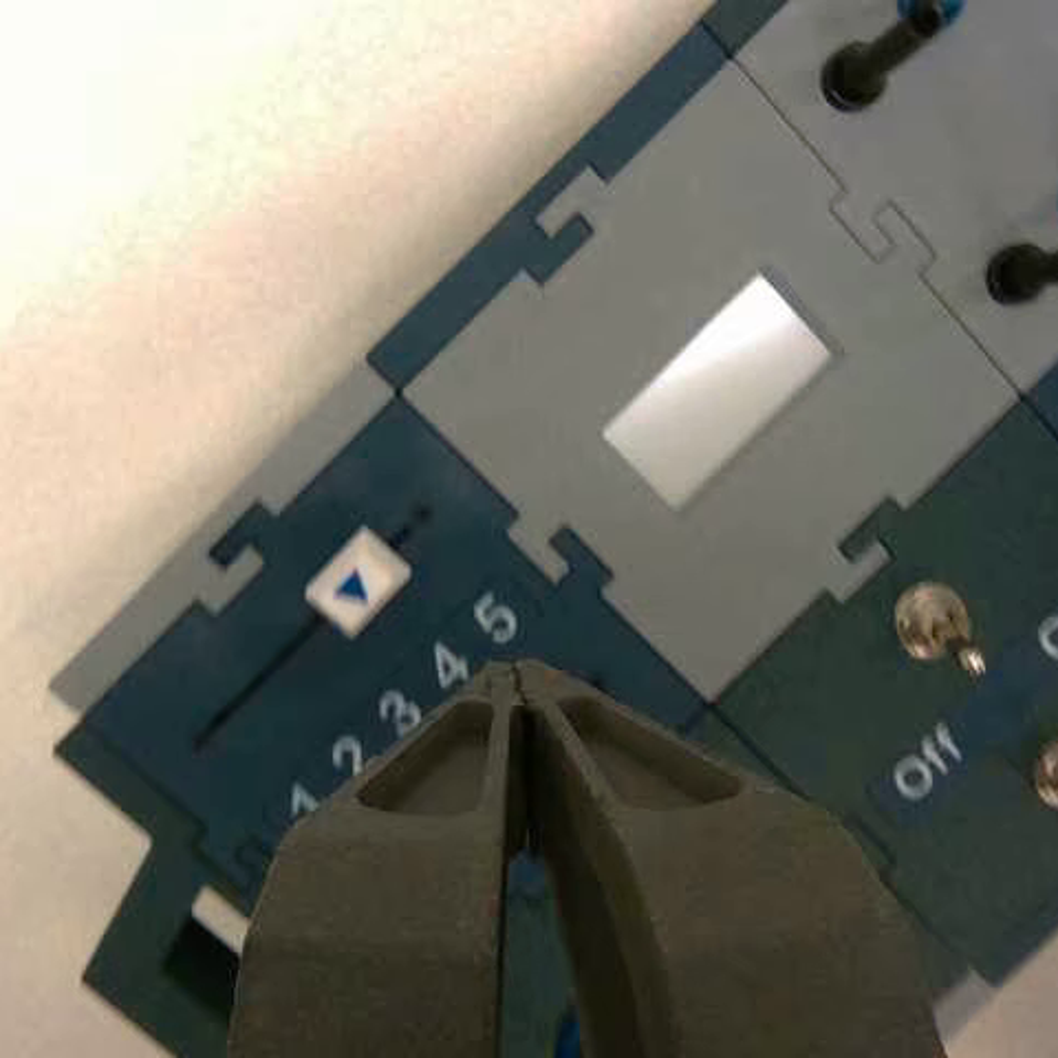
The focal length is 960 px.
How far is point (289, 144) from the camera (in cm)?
27.7
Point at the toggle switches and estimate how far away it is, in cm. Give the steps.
Location: (933, 631)
Endpoints: (902, 645), (971, 622)
Apparent size = sqrt((971 - 902)^2 + (645 - 622)^2) = 73 px
Physical size: about 1.6 cm
Distance from the camera = focal length * physical size / apparent size = 960 * 1.6 / 73 = 21.0 cm
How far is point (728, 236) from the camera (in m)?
0.204
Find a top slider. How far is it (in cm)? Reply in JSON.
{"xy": [355, 587], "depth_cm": 20.4}
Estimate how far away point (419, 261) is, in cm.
28.4
